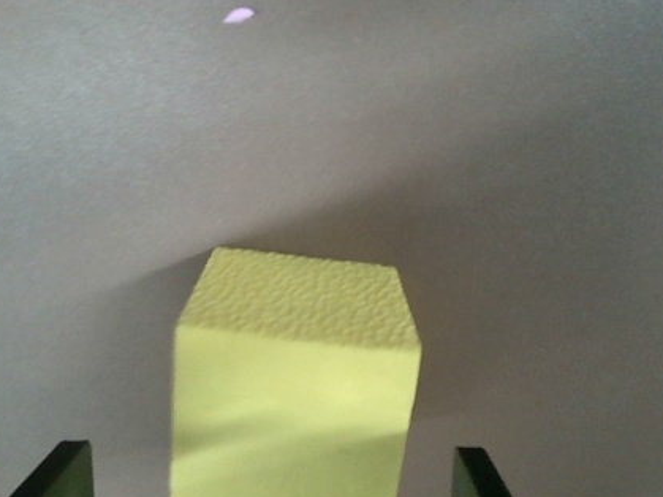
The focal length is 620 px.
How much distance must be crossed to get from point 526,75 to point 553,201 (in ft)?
0.136

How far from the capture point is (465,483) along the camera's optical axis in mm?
137

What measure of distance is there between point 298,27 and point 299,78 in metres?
0.014

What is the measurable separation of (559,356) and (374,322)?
3.62 inches

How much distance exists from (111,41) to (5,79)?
1.39 inches

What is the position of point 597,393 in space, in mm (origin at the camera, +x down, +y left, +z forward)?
(52, -96, 223)

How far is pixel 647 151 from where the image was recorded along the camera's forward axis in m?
0.195

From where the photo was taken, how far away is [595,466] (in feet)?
0.768

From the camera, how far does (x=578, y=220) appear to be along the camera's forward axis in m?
0.201

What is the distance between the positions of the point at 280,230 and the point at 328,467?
77 mm

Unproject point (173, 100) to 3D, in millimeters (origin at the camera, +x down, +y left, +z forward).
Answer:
(-45, 48, 185)

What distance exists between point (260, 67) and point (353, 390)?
0.323 feet

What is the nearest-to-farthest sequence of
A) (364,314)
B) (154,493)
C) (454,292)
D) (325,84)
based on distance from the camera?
(364,314) < (325,84) < (454,292) < (154,493)

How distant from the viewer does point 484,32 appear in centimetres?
18.2

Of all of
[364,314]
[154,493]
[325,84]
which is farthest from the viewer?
[154,493]

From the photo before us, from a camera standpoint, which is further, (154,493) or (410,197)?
(154,493)

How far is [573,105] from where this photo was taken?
189 mm

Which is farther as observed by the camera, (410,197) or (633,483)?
(633,483)

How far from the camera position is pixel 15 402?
0.719 feet

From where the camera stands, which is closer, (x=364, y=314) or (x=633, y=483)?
(x=364, y=314)

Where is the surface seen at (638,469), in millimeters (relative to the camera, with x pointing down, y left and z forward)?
(84, -116, 235)

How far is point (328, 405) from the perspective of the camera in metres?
0.151

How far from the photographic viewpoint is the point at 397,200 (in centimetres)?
19.8
